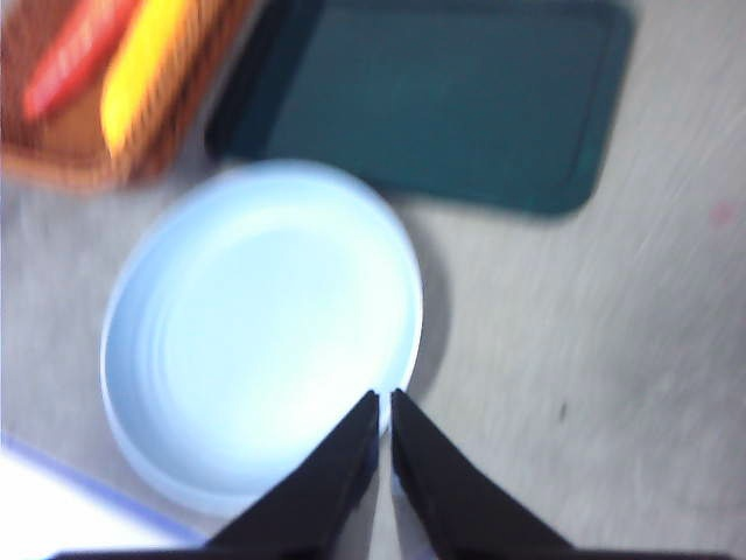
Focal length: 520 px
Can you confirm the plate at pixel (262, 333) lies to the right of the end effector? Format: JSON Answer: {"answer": false}
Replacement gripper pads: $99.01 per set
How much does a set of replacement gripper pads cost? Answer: A set of replacement gripper pads costs $99.01.
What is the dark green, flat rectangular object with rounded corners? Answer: It looks like a shallow tray.
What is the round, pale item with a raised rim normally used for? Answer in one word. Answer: Eating
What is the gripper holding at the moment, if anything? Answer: Nothing, its fingers are empty.
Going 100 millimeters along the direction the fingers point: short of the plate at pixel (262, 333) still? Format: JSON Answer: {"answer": true}
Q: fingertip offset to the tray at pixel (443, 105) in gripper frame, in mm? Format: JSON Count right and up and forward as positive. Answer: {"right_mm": 38, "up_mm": 54, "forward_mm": 245}
